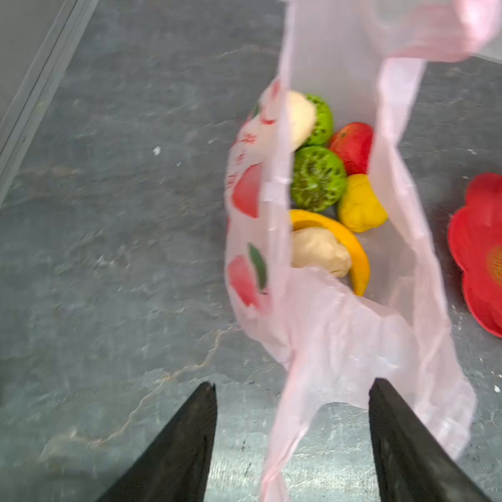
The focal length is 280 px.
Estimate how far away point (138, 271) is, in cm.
33.5
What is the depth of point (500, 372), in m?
0.369
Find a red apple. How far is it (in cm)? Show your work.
Pixel: (351, 142)
Edge pixels: (345, 170), (353, 122)
Span in the image = sqrt((353 - 345)**2 + (170 - 122)**2) = 49 px
Physical span ~ 6.0 cm
Distance = focal length * physical span / span in the image = 280 * 6.0 / 49 = 34.3 cm
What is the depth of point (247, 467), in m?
0.298
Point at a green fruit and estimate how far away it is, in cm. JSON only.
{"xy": [320, 176], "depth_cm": 34.3}
